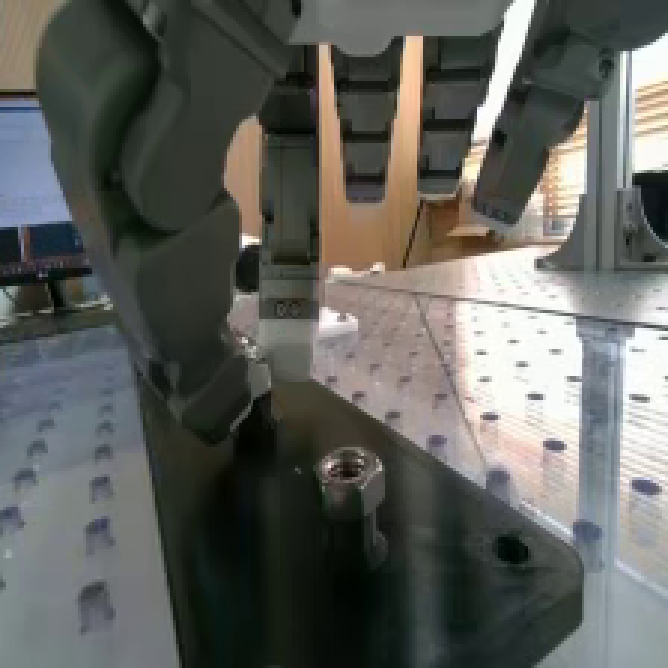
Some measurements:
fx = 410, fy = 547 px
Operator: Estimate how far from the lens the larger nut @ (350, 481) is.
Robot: 0.074m
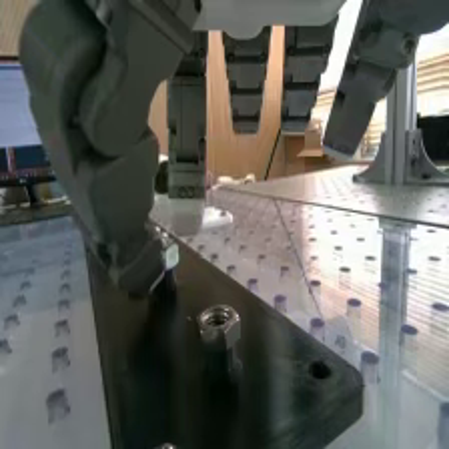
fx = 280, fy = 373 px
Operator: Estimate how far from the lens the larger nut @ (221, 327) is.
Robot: 0.079m
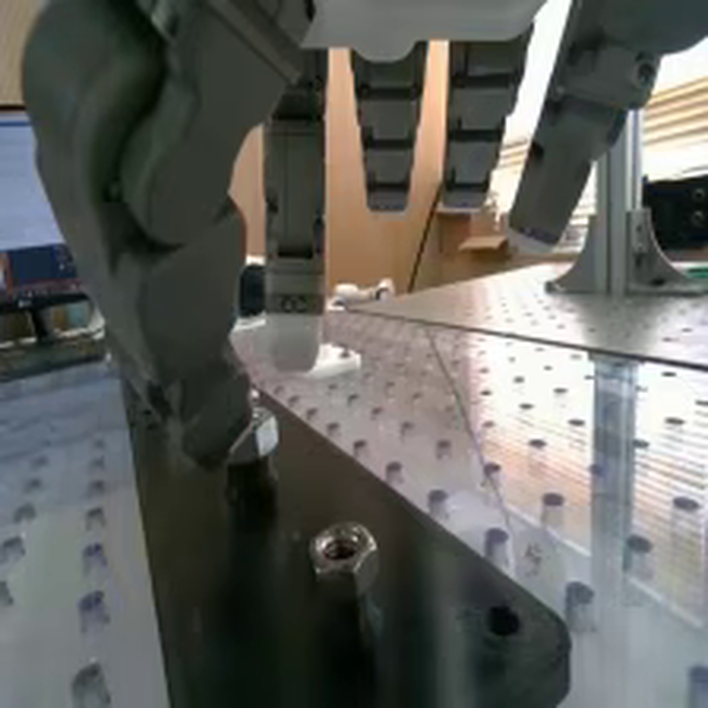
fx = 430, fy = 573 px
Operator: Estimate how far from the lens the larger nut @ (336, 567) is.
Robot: 0.080m
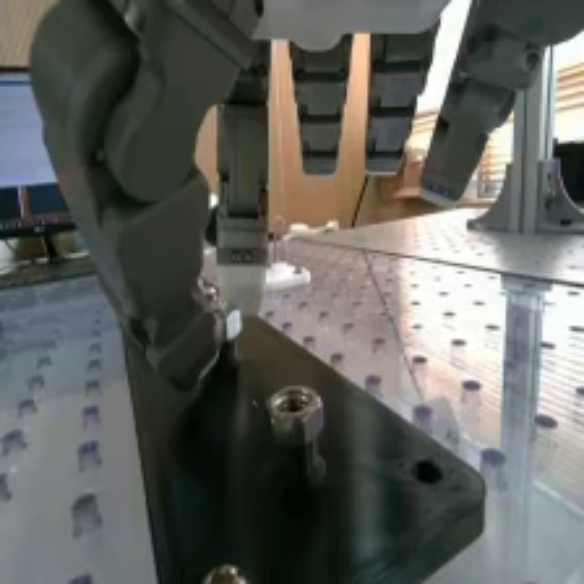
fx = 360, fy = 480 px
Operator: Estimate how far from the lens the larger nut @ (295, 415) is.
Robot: 0.079m
